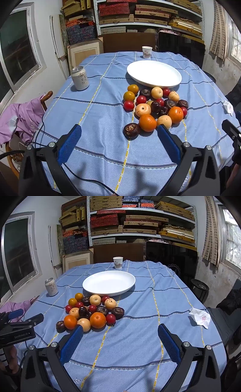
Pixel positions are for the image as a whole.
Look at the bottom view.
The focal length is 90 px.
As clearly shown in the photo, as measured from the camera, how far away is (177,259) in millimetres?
1216

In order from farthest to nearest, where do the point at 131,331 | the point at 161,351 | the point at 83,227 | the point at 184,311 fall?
the point at 83,227
the point at 184,311
the point at 131,331
the point at 161,351

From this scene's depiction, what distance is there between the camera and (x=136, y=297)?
0.375 meters

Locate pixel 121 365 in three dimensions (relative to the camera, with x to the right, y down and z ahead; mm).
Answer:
(1, 144, 164)

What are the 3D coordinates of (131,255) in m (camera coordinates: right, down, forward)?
(0.158, -0.697, 1.368)

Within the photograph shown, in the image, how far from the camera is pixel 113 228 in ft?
3.734

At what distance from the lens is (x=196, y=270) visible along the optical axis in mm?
1259

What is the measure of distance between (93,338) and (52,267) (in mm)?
1664

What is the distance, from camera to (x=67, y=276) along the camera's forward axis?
1.964ft

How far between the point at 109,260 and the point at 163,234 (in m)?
0.998

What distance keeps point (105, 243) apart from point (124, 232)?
37.3 centimetres

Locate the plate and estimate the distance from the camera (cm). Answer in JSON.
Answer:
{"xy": [109, 283], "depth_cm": 47.2}

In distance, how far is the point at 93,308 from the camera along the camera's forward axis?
30.3 centimetres

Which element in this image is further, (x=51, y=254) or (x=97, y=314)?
(x=51, y=254)

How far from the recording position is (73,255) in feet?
4.489

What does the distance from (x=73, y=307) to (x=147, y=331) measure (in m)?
0.278

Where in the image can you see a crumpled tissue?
[200,317]

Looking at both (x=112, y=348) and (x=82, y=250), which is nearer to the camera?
(x=112, y=348)

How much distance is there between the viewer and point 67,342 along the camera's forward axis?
69mm
